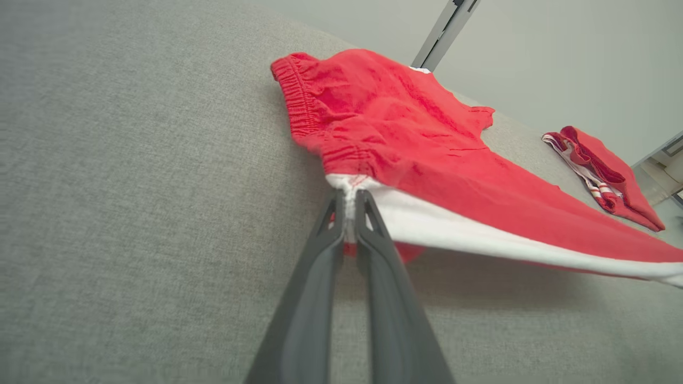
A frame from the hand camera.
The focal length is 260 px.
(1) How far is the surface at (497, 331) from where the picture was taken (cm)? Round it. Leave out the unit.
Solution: 18
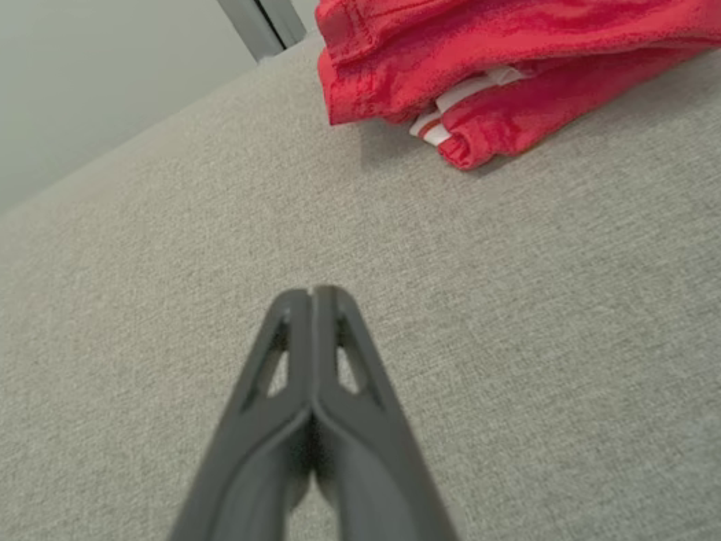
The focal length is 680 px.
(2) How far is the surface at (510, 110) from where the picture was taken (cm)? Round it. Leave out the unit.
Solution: 27
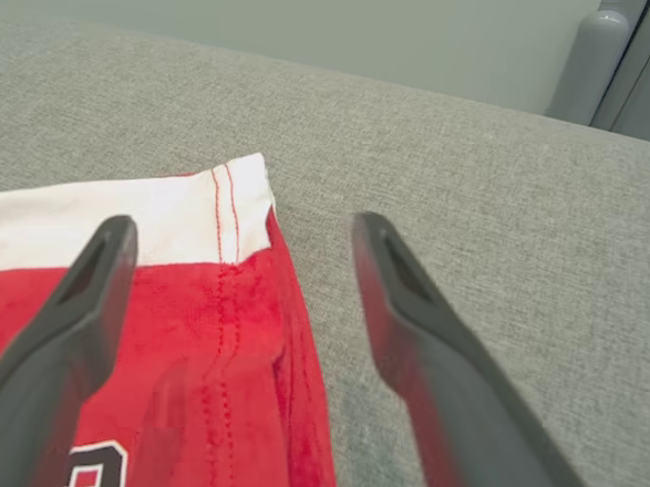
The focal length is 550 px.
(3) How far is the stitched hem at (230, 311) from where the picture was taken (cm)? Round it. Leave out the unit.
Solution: 16
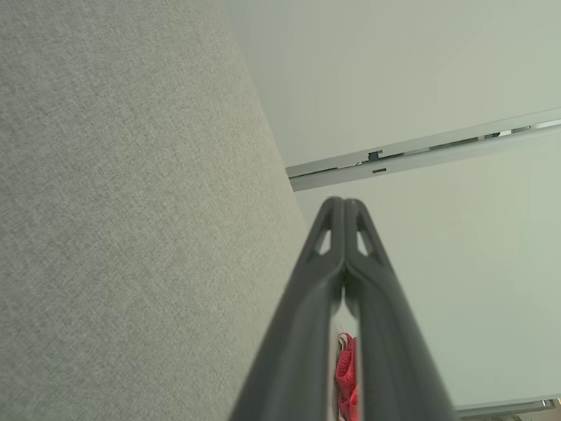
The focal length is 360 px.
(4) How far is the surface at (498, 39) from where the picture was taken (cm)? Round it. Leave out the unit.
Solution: 67
